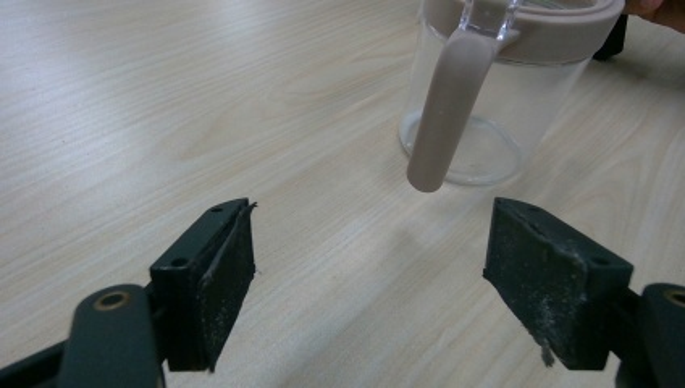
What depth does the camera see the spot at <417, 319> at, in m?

approximately 0.148 meters

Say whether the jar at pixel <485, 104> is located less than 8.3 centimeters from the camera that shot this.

nope

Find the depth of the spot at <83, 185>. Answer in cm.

approximately 18.4 centimeters

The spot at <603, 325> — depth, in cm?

approximately 6.8 centimeters

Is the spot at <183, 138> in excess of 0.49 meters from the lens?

nope

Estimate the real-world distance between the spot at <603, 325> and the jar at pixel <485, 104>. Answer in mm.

approximately 113 millimeters

